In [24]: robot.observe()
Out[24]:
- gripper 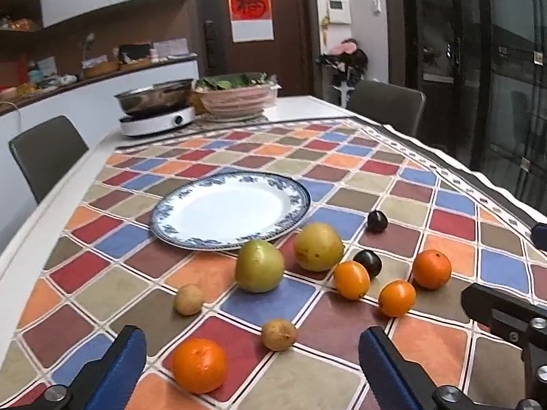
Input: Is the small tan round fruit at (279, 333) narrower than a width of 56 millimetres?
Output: yep
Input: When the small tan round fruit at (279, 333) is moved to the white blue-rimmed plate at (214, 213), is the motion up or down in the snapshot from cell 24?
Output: up
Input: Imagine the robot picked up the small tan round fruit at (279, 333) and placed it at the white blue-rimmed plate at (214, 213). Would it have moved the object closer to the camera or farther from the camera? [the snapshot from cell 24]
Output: farther
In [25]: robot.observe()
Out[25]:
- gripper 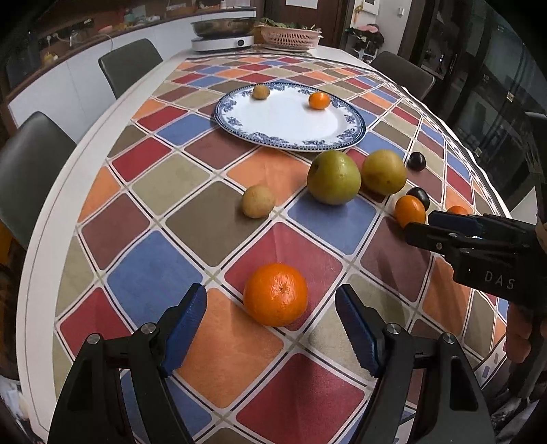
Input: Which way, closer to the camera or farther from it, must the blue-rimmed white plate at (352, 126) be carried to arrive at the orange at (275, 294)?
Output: closer
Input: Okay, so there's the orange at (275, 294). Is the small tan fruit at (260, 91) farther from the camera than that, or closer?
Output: farther
